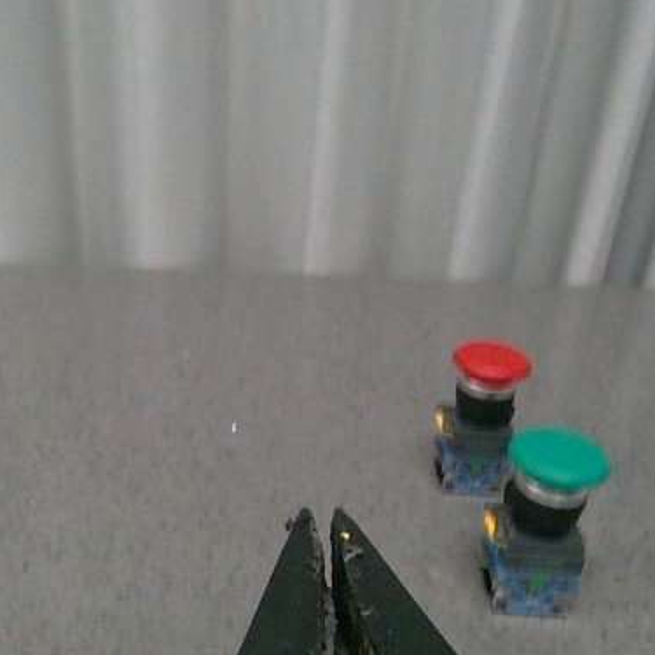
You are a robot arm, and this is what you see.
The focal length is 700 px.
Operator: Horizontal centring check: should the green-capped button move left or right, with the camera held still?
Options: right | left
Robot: left
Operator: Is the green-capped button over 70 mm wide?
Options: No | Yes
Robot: No
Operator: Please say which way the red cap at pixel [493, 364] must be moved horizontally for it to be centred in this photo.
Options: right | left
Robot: left
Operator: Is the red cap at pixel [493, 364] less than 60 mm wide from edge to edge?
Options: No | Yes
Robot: Yes
